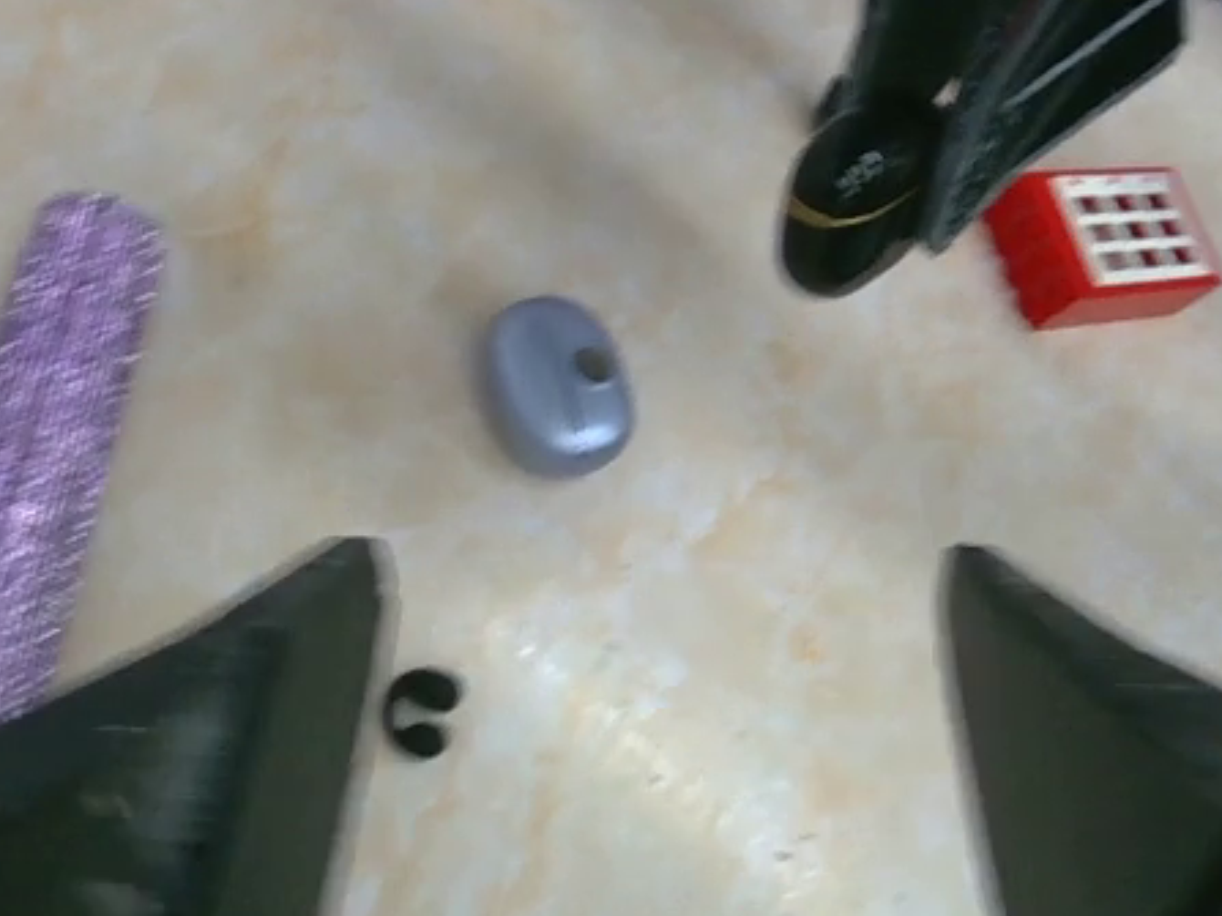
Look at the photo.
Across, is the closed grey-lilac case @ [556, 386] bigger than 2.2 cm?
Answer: Yes
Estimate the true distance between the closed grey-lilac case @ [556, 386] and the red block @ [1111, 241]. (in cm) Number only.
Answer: 27.6
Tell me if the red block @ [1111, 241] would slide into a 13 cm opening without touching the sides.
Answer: Yes
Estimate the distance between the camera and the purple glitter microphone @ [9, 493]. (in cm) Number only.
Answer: 30.3
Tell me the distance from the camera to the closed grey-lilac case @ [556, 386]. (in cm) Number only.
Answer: 39.2
